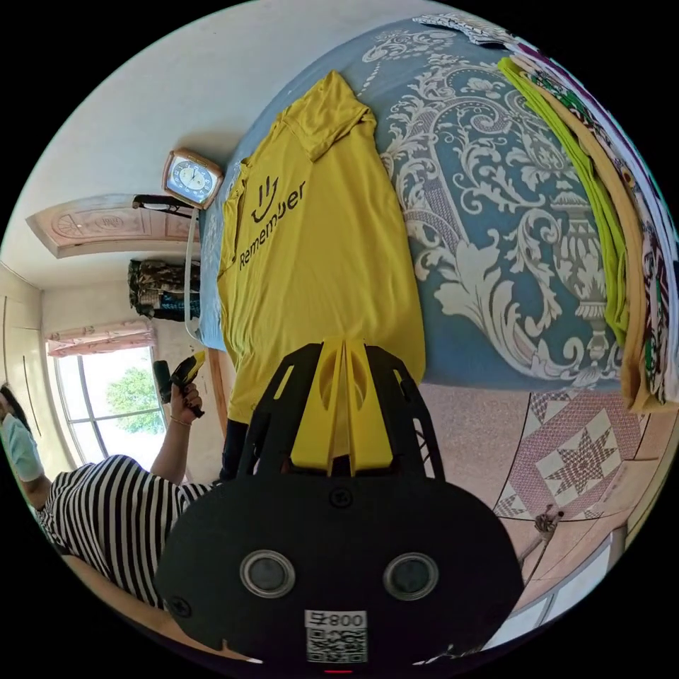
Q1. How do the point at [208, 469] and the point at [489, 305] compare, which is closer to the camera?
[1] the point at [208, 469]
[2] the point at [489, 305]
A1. 2

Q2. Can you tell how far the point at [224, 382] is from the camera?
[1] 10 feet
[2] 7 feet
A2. 1

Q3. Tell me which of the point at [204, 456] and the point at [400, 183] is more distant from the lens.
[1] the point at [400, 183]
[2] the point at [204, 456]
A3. 2

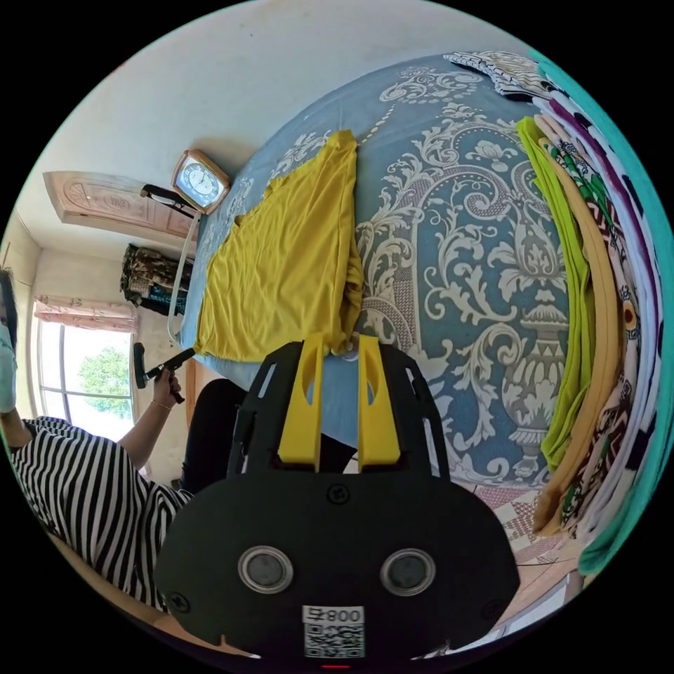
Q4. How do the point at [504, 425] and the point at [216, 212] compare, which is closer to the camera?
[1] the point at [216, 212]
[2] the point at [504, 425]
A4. 2

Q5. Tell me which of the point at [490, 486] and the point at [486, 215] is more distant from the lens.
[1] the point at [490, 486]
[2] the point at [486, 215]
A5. 2

